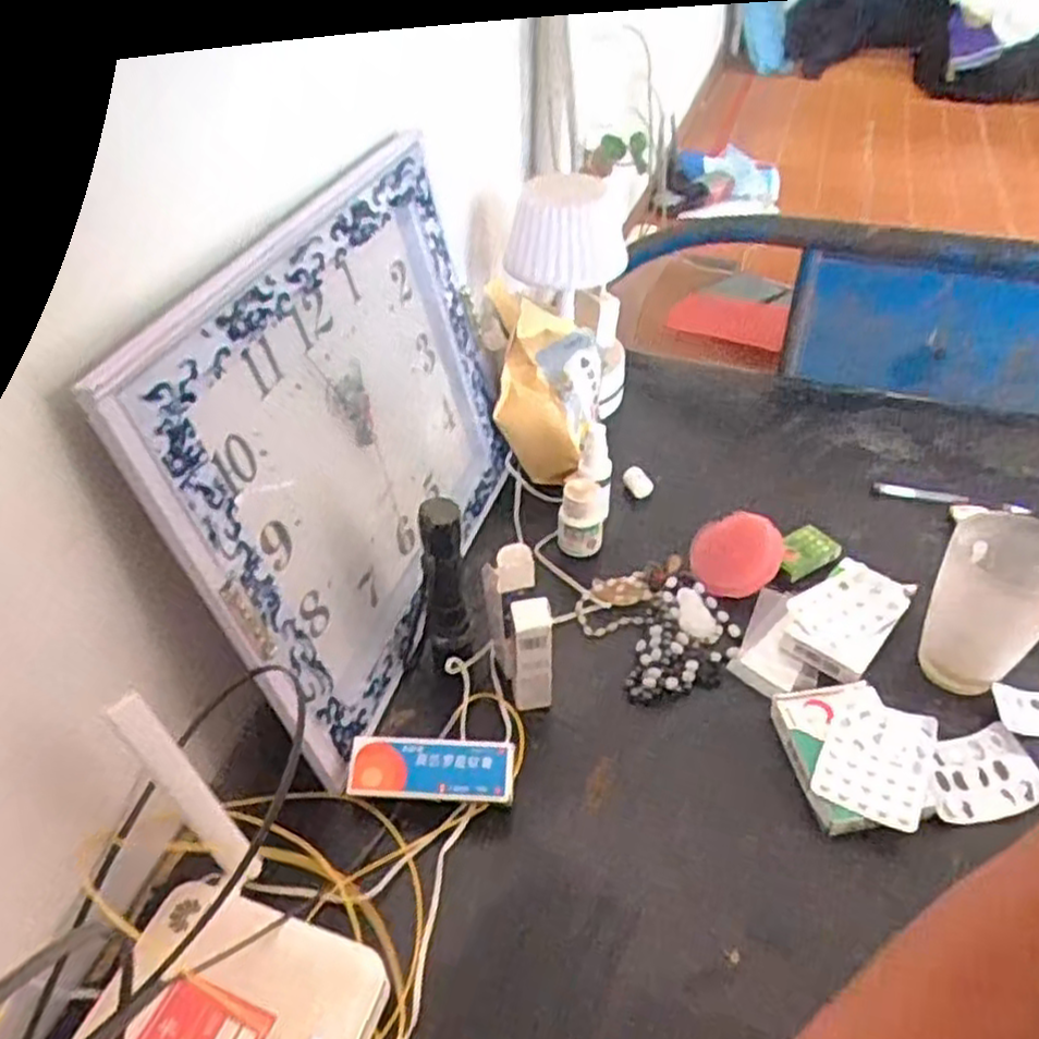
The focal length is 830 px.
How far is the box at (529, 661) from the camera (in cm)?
58.6
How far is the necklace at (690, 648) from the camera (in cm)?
64.2
